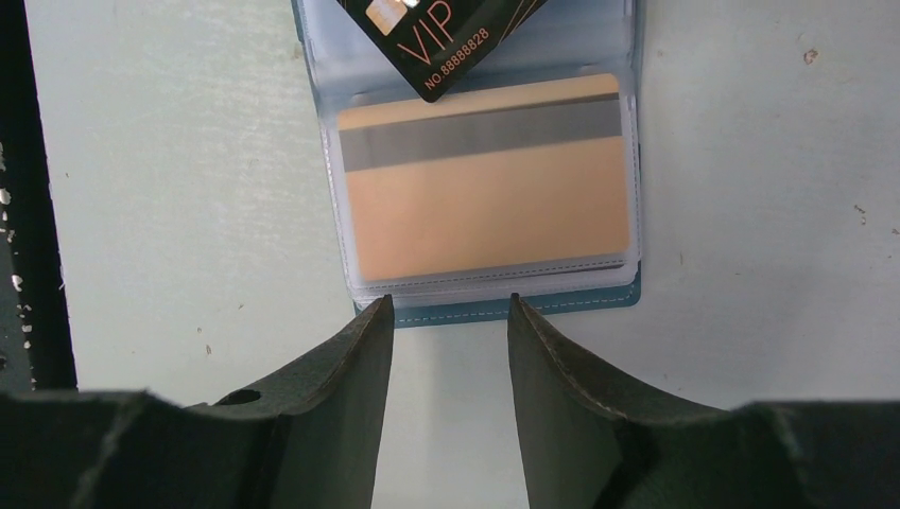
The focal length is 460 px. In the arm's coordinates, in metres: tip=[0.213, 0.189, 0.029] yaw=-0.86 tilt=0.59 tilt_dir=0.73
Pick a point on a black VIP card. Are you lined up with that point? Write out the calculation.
Black VIP card: at (435, 36)
Going straight down, the gripper lands at: (449, 300)
Error right in the image ≈ -0.002 m
Error up in the image ≈ 0.080 m
Image right, in the arm's axes = (cos(yaw), sin(yaw)) = (cos(-0.86), sin(-0.86)) = (0.652, -0.758)
Image up, in the arm's axes = (-sin(yaw), cos(yaw)) = (0.758, 0.652)
Move = error right × image right + error up × image up = -0.002 × (0.652, -0.758) + 0.080 × (0.758, 0.652) = (0.059, 0.054) m
Goal = tip + move = (0.213, 0.189) + (0.059, 0.054) = (0.272, 0.243) m
Distance to move = √(0.059² + 0.054²) = 0.080 m
Lined up (within 0.02 m)? 0.080 ≥ 0.02, so no
